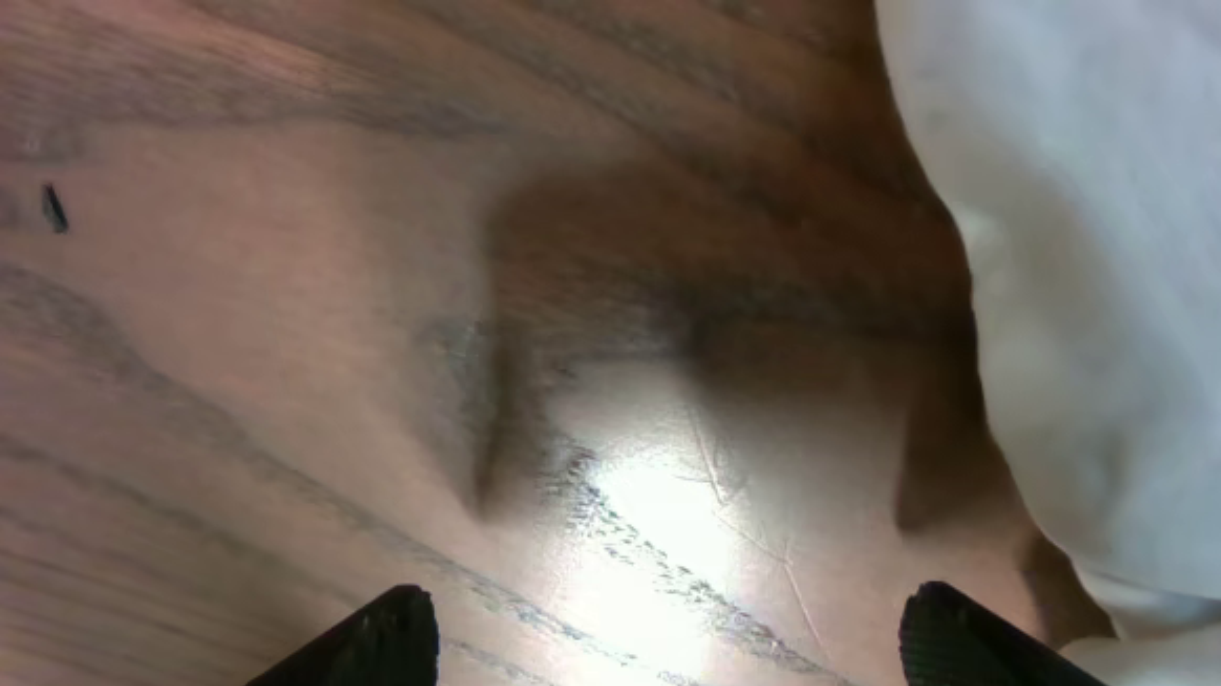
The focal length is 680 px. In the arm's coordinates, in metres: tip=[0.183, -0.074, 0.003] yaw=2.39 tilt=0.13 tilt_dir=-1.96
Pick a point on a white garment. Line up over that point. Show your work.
White garment: pixel (1121, 122)
Spot straight below the gripper: (671, 547)
Offset right in the image: about 0.055 m
Offset up in the image: about 0.066 m
Image right, in the arm's axes = (cos(yaw), sin(yaw)) = (cos(2.39), sin(2.39)) = (-0.731, 0.683)
Image up, in the arm's axes = (-sin(yaw), cos(yaw)) = (-0.683, -0.731)
Move = offset right * image right + offset up * image up = 0.055 * (-0.731, 0.683) + 0.066 * (-0.683, -0.731) = (-0.085, -0.011) m
Goal = tip + move = (0.183, -0.074) + (-0.085, -0.011) = (0.098, -0.085) m
Length of the move = sqrt((-0.085)^2 + (-0.011)^2) = 0.086 m
Lined up to begin with (within 0.02 m)? 0.086 >= 0.02, so no
